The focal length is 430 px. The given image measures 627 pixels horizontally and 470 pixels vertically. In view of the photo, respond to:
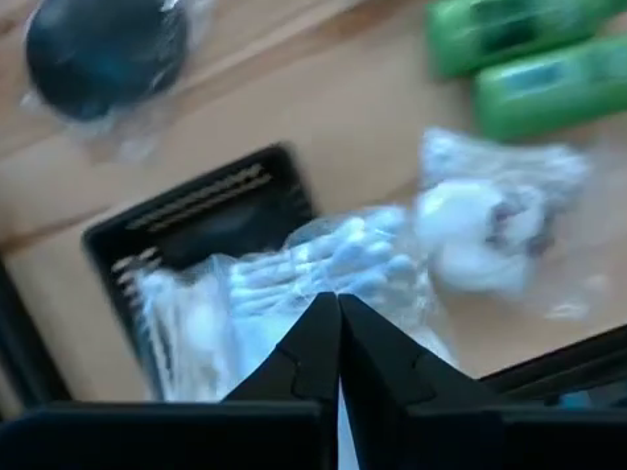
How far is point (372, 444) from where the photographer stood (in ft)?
0.230

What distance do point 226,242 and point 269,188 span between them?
0.126 ft

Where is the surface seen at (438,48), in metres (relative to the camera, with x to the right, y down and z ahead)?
(0.064, -0.096, 0.223)

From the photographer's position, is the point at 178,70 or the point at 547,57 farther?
the point at 178,70

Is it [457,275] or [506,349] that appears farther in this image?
[506,349]

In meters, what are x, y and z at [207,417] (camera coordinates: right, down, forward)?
(-0.008, 0.015, 0.034)

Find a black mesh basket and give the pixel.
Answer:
(198, 215)

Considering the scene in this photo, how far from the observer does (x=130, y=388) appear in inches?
10.79

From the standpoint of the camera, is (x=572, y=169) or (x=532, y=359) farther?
(x=532, y=359)

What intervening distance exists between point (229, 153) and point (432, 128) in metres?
0.117

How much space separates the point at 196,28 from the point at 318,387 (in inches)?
9.31

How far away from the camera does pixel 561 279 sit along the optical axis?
25.6cm

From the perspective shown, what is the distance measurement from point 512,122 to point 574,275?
0.336 feet

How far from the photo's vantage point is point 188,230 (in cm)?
22.2

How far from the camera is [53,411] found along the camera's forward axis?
0.033 metres

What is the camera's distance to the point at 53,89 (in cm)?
24.3

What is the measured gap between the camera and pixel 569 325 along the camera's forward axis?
0.860 feet

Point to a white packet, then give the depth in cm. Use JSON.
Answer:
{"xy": [482, 230], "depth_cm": 22.9}

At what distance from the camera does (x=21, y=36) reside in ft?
0.793
